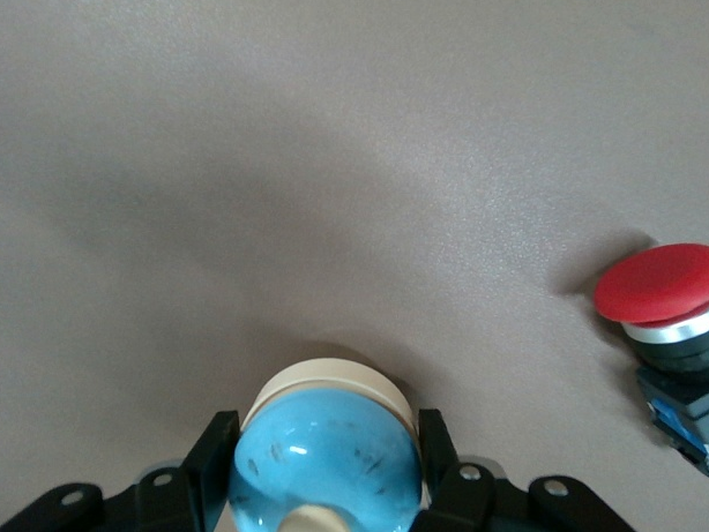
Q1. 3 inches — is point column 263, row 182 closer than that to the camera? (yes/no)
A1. no

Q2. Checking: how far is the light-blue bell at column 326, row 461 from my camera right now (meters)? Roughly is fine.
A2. 0.12 meters

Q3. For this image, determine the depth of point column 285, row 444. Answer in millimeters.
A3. 120 millimeters

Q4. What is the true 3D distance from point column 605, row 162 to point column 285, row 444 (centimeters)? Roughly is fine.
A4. 14 centimeters

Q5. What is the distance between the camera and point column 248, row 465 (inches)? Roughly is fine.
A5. 5 inches

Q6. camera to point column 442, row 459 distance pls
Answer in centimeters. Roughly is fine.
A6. 12 centimeters

